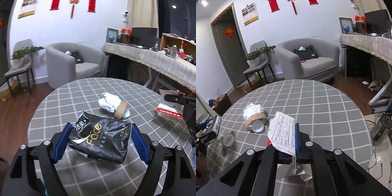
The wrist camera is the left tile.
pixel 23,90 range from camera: 1185 mm
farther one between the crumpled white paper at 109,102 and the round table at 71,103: The round table
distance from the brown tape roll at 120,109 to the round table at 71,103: 134 mm
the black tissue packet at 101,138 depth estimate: 97 mm
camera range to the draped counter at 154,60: 754 mm
